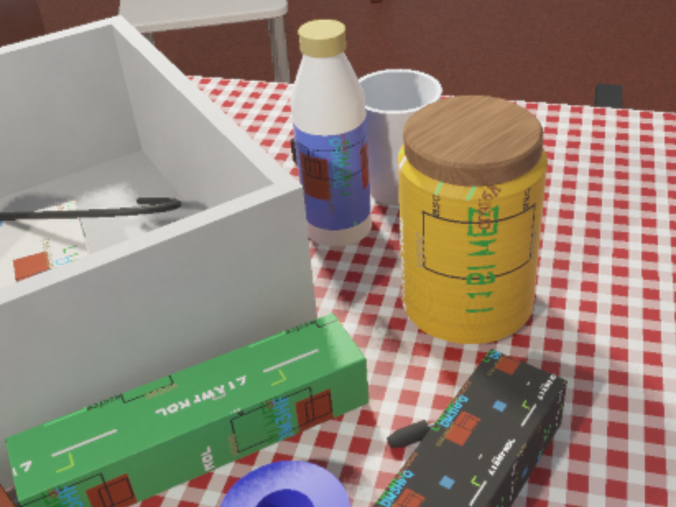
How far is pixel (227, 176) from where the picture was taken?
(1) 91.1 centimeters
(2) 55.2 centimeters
(2) 55.2 centimeters
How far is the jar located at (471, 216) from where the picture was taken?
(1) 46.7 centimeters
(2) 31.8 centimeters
(1) 46.7 centimeters
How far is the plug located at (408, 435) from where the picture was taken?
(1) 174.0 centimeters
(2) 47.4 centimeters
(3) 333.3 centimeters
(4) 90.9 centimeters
(2) 47.4 centimeters
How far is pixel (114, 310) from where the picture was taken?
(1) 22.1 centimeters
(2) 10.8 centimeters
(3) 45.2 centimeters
(3) 45.2 centimeters
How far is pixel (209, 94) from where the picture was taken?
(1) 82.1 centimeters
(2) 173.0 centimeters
(1) 82.1 centimeters
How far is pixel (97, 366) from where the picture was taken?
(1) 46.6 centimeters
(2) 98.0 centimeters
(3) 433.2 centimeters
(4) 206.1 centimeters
(1) 46.6 centimeters
